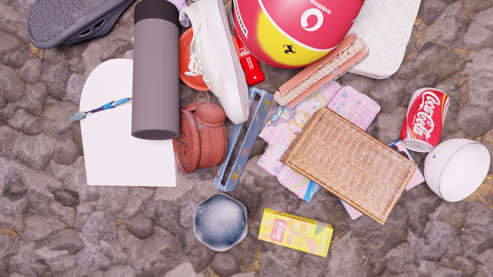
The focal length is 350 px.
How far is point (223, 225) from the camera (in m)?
0.67
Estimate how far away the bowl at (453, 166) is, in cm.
63.1
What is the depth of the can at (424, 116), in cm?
63.4
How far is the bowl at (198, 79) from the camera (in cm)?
69.8
